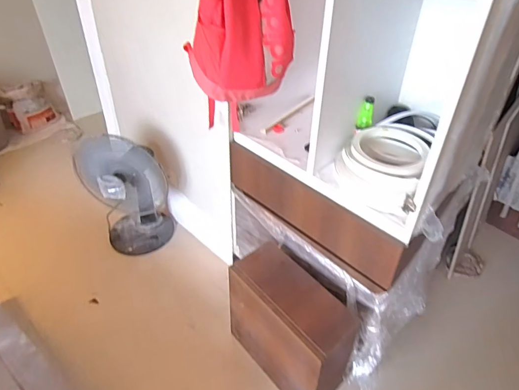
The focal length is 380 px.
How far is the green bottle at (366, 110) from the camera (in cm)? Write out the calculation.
Edges: (366, 96), (363, 129)
Real size ≈ 11.6 cm
Apparent size = sqrt((366 - 363)^2 + (129 - 96)^2) = 33 px
Distance from the camera = focal length * real size / apparent size = 380 * 11.6 / 33 = 133.6 cm
